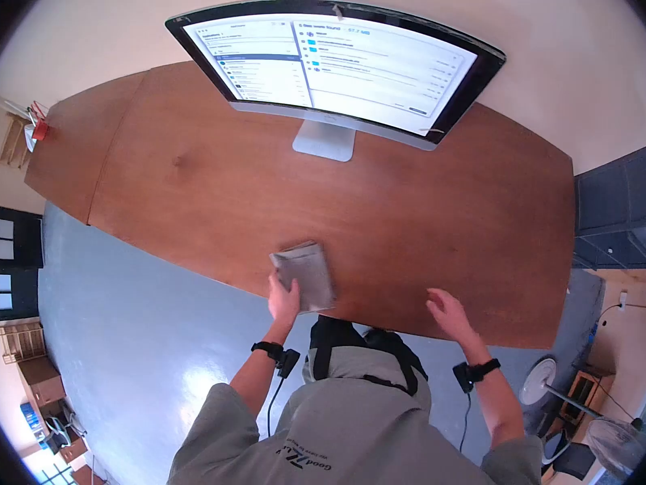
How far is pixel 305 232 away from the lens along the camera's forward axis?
2.204 ft

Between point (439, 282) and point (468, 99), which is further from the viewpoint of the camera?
point (439, 282)

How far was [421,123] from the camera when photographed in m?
0.46

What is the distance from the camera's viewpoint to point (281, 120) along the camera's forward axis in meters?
0.69

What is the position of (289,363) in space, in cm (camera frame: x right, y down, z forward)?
(-7.5, 26.3, 49.1)

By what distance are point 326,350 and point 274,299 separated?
171 mm

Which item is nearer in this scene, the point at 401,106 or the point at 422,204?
the point at 401,106

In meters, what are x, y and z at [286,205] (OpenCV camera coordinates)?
(-0.102, -0.104, 0.684)

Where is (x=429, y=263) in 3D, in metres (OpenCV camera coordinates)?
(0.287, 0.056, 0.625)

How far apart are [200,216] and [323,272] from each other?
432 mm

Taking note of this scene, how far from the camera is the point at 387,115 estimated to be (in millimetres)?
484

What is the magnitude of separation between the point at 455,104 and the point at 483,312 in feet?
1.87

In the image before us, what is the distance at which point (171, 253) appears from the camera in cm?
71.8

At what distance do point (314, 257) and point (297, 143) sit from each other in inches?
13.22

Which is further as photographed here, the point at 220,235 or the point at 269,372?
the point at 220,235

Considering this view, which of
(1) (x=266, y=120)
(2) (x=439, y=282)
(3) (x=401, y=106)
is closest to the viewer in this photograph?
(3) (x=401, y=106)

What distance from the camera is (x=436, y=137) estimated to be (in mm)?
504

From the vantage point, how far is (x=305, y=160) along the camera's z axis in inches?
26.98

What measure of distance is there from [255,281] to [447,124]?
0.63 m

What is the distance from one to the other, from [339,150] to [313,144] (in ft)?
0.26

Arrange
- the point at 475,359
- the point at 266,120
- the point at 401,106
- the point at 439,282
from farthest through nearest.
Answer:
the point at 266,120, the point at 439,282, the point at 401,106, the point at 475,359

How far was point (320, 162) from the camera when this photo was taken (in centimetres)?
68.3

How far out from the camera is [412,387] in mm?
412
